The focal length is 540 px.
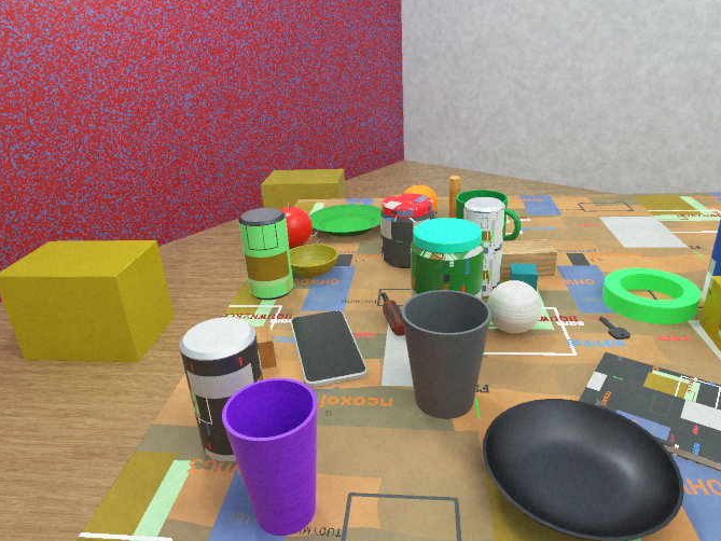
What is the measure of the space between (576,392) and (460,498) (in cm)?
19.2

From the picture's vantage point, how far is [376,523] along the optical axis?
43.4 centimetres

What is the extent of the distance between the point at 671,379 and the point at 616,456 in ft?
0.465

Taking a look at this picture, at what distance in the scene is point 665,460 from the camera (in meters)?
0.443

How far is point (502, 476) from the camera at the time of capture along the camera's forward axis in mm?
451

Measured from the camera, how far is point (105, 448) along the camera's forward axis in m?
1.833

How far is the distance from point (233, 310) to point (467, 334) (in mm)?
392

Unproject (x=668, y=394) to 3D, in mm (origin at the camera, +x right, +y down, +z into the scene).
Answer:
(310, 125, 541)

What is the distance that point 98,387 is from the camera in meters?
2.147

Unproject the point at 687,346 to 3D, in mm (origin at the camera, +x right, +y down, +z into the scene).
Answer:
(382, 89, 629)

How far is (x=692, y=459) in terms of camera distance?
47.4 cm

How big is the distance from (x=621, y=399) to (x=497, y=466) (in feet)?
0.556

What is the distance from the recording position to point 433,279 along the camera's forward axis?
606mm

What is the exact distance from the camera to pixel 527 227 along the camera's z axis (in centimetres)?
98.6

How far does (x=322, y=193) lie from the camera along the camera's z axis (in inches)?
116.16

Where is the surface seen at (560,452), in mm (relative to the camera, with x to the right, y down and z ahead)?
(181, 164, 487)

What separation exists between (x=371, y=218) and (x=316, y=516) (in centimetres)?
68.4
